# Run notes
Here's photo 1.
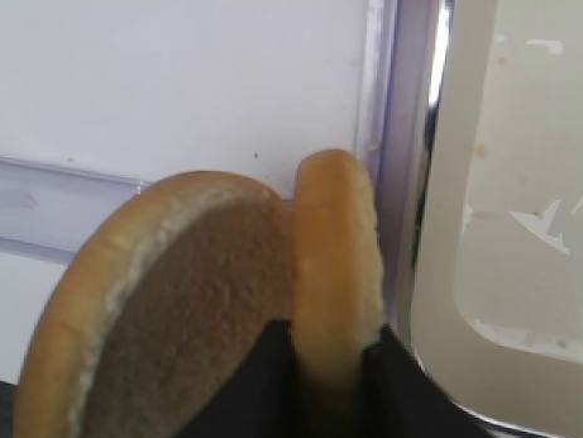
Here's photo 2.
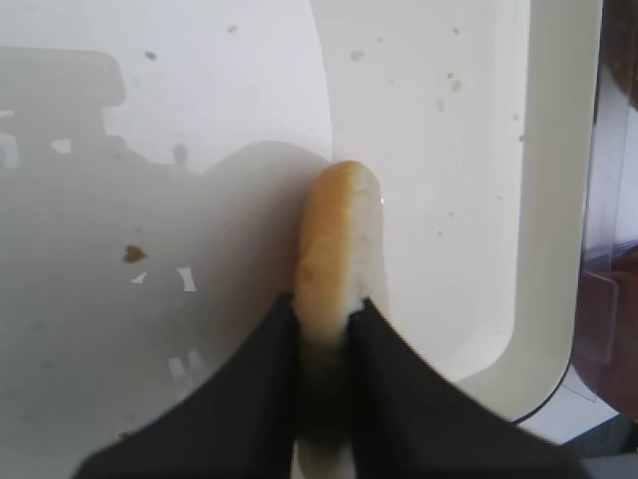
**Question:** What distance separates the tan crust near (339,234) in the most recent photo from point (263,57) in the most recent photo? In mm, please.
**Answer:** 64 mm

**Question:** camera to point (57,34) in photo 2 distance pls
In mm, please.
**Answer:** 122 mm

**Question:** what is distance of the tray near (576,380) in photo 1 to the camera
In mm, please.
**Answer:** 168 mm

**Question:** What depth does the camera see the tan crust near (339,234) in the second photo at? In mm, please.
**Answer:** 115 mm

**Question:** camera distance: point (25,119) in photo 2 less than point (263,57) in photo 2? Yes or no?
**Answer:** yes

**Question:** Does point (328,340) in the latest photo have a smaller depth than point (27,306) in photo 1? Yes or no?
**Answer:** yes

